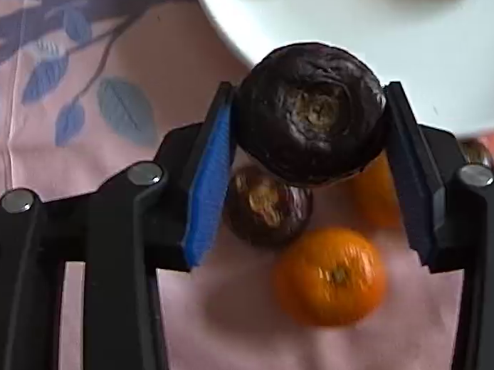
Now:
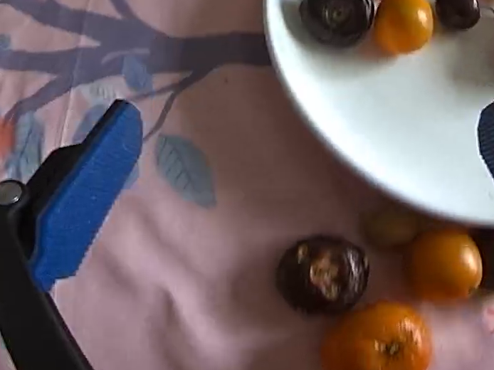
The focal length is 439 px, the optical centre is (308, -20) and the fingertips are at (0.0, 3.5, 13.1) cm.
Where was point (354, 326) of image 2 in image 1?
[297, 254]
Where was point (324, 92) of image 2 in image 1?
[245, 15]
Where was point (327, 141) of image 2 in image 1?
[251, 63]
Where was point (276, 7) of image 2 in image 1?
out of view
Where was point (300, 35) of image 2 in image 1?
out of view
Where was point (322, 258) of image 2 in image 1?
[261, 186]
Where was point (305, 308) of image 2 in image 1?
[251, 239]
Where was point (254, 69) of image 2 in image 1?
[185, 4]
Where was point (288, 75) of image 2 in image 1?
[211, 3]
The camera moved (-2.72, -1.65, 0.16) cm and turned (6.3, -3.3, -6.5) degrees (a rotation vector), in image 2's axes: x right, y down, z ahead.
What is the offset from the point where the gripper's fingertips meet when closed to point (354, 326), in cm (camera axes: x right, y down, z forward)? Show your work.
In image 1: (297, 254)
Lens distortion: too large to triangulate
Estimated depth ≈ 13.2 cm
Right of the camera ≈ 1.8 cm
Down from the camera ≈ 13.7 cm
Offset = (right, down, depth) − fingertips = (1.8, 13.7, 13.2) − (0.0, 3.5, 13.1) = (1.8, 10.2, 0.1) cm
Between the fingers? no
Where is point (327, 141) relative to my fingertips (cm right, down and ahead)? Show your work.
In image 1: (251, 63)
Lens distortion: small
Corrected for the turn = (251, 63) rotated by (-6.3, 3.3, 6.5) degrees = (263, 108)
Disparity in x = 263 − 327 = -64 px
Pixels from centre = 263 − 308 = -45 px
Depth = (focal length × move right − pixels from centre × move ahead) ÷ disparity = (439 × (-2.72) − (-45) × 0.16) ÷ (-64) = (-1194.08 − (-7.2)) ÷ (-64) = -1186.88 ÷ (-64) = 18.5 cm
Right of the camera ≈ 0.9 cm
Down from the camera ≈ 7.1 cm
Offset = (right, down, depth) − fingertips = (0.9, 7.1, 18.5) − (0.0, 3.5, 13.1) = (0.9, 3.6, 5.4) cm
Between the fingers? no
